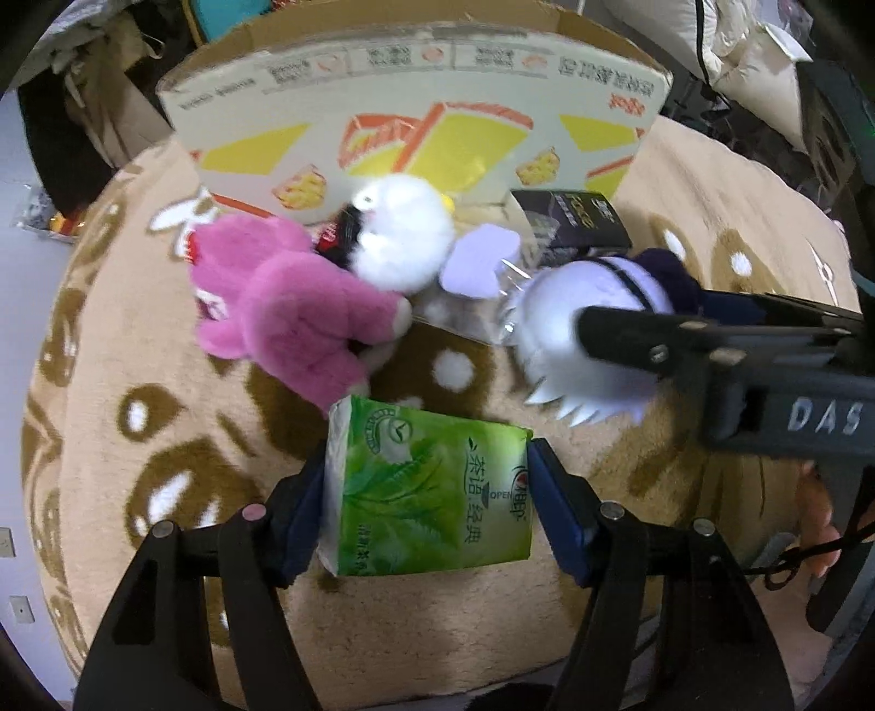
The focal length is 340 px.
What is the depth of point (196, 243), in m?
0.117
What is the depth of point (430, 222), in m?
0.137
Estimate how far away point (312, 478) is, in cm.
8.8
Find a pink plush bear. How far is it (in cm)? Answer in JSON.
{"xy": [278, 304], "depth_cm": 11.8}
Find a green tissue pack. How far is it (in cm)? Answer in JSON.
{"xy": [424, 492], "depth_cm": 9.2}
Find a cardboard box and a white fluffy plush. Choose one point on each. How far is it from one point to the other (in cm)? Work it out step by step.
Cardboard box: pixel (484, 99), depth ~ 11.6 cm
White fluffy plush: pixel (405, 240), depth ~ 13.5 cm
Offset in the image plane ~ 7.3 cm
Depth offset = 13.5 - 11.6 = 1.9 cm
Total distance = sqrt(offset in the image plane**2 + depth offset**2) = sqrt(7.3**2 + 1.9**2) = 7.5 cm
